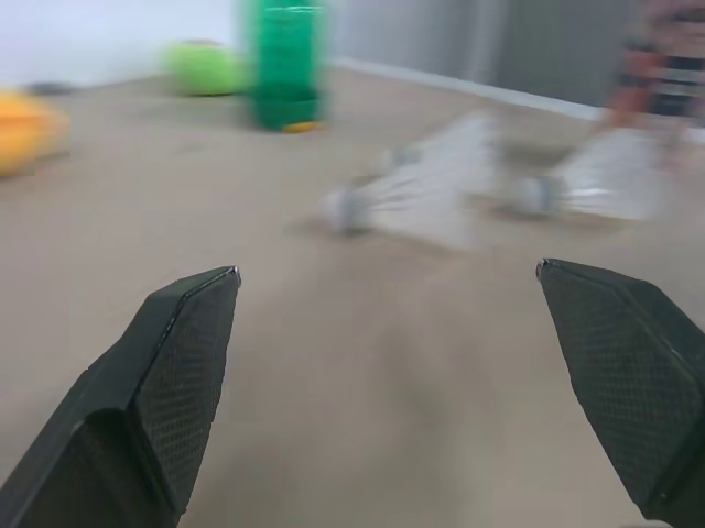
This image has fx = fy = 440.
please estimate depth for the point at (220, 328)
Give it in cm. 9.0 cm.
Does the point at (676, 501) lie beyond 3 cm of the camera? (yes/no) Yes.
Length of the straight line joining the point at (625, 298) and the point at (602, 358), in cm? 1.3 cm.
Is the point at (568, 352) nearer to the camera than the point at (668, 362), or the other way round? The point at (668, 362).
How far apart are the point at (188, 343) and the point at (676, 501) in real space, point to point, in cm? 7.8 cm.
Tell me the distance between the camera and the point at (602, 358). Give it in cm. 7.8 cm.
